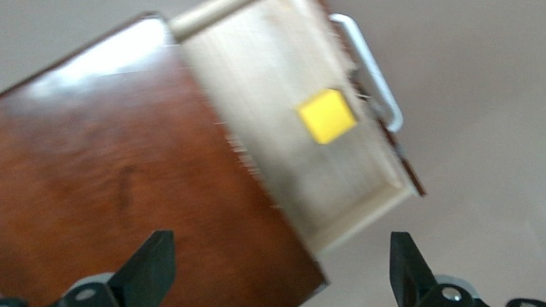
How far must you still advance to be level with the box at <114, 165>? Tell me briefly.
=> The approach depth from the fingertips to the box at <114, 165> is about 184 mm.
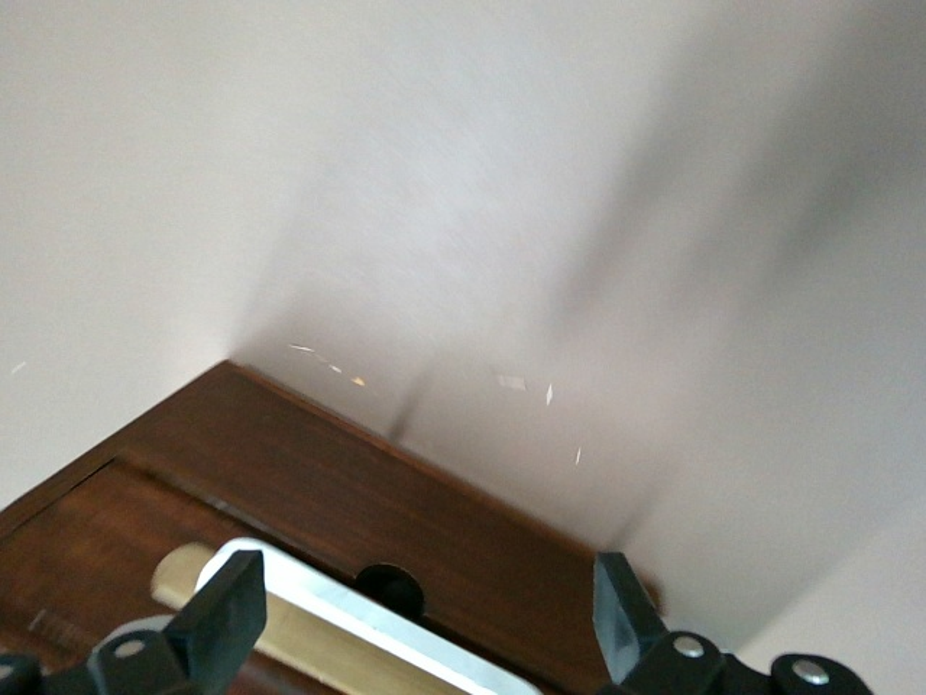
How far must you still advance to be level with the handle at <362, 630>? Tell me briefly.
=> The approach depth from the fingertips to the handle at <362, 630> is about 64 mm.
